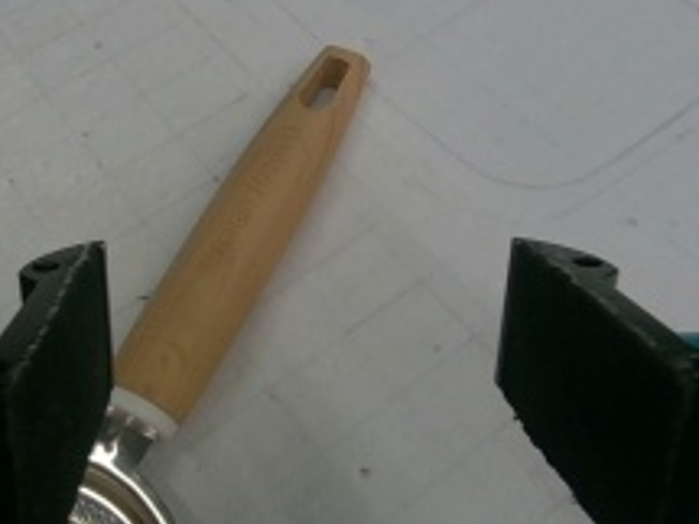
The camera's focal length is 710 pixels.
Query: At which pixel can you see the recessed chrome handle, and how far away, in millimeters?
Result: no recessed chrome handle in this image
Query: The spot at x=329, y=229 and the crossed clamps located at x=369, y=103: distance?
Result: no crossed clamps in view
Query: What is the distance between the camera and the spot at x=372, y=441?
Result: 161 millimetres
